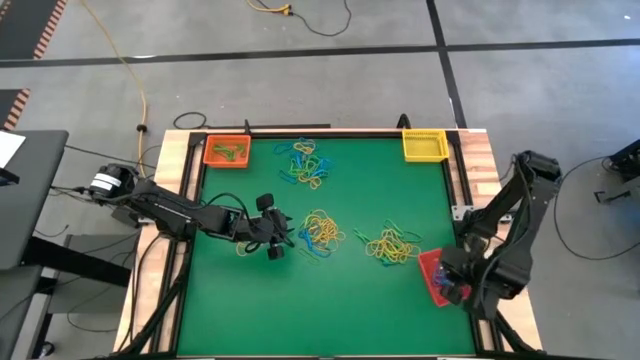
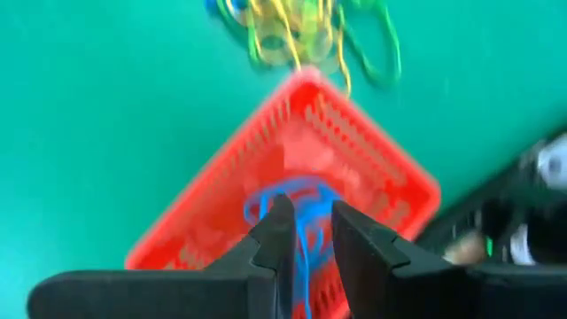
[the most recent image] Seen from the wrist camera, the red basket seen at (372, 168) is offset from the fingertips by 5.0 cm right.
